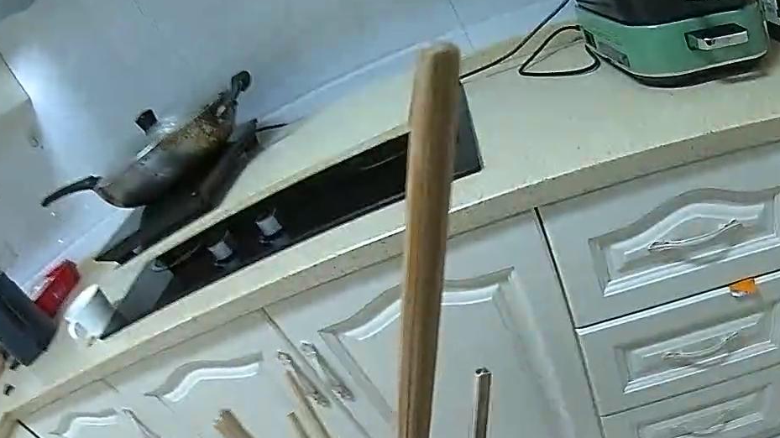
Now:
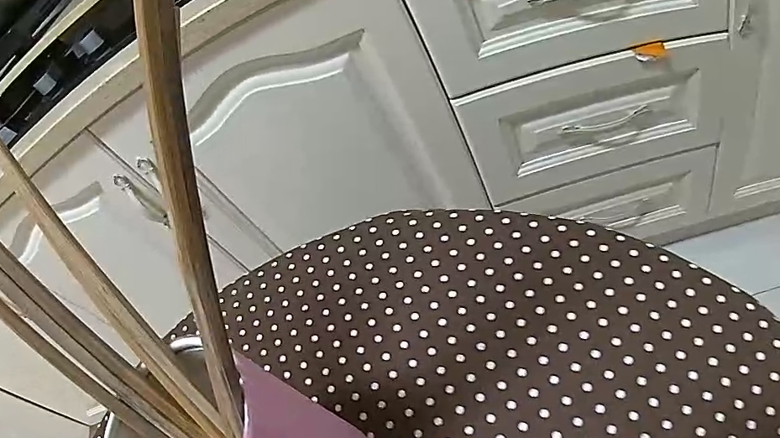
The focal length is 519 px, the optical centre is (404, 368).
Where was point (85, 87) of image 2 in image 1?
[265, 269]
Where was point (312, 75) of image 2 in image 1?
[466, 300]
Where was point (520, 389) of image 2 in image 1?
out of view
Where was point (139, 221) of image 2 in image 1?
[287, 392]
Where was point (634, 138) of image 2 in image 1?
[725, 360]
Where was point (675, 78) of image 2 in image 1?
[763, 306]
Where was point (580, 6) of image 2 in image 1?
[690, 251]
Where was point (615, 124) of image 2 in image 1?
[710, 350]
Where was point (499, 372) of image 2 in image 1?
out of view
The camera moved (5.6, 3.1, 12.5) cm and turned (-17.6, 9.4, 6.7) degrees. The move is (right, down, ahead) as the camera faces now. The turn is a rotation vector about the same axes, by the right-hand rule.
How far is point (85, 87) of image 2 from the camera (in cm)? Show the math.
Same point in image 1: (265, 269)
Lens distortion: too large to triangulate
Depth ≈ 47.2 cm
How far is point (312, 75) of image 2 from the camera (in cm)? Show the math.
Same point in image 1: (466, 300)
Lens distortion: too large to triangulate
Depth ≈ 51.9 cm
